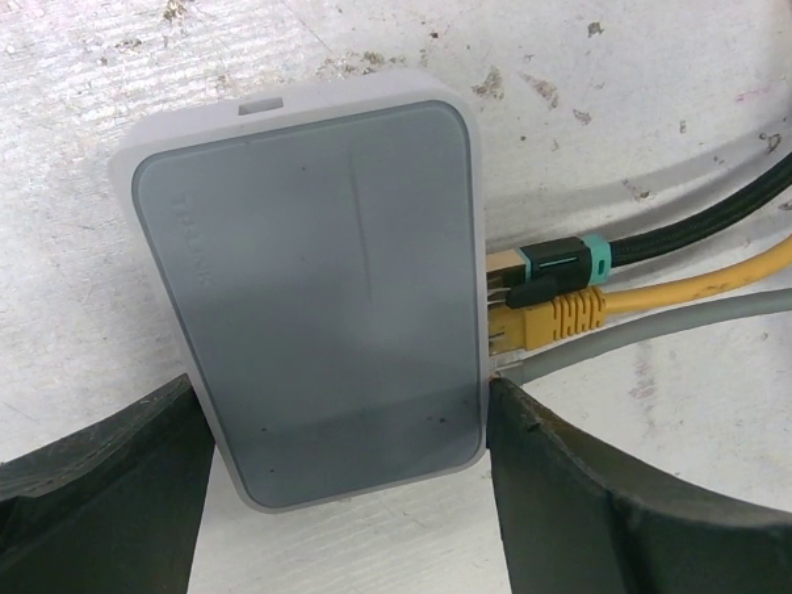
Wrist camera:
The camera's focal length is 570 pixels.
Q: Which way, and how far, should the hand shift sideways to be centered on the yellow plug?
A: Close to 46mm right.
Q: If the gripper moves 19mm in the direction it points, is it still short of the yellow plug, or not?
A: no
